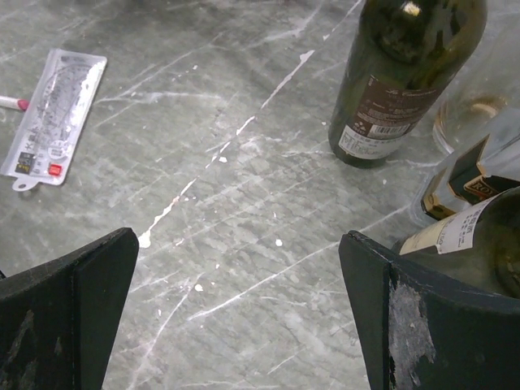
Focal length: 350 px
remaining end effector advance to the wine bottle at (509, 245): 10 millimeters.
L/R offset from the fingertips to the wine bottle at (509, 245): Right: 133 millimeters.
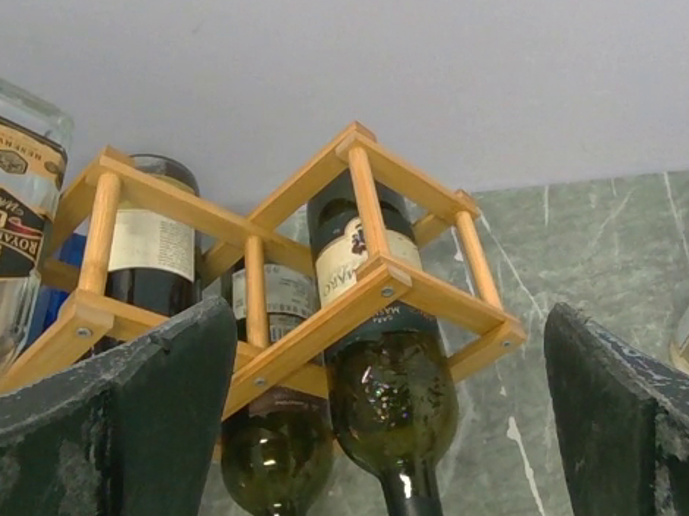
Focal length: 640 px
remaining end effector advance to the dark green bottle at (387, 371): 88 millimeters.
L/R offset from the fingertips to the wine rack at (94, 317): Left: 152 millimeters.
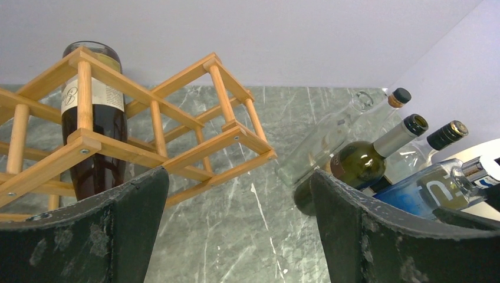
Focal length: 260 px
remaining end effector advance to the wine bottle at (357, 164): 141 millimeters.
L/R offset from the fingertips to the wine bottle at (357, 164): Right: 170 millimeters.
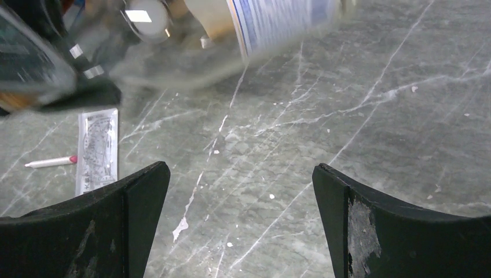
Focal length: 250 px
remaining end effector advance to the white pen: 174 millimeters.
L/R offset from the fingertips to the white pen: Left: 323 millimeters.
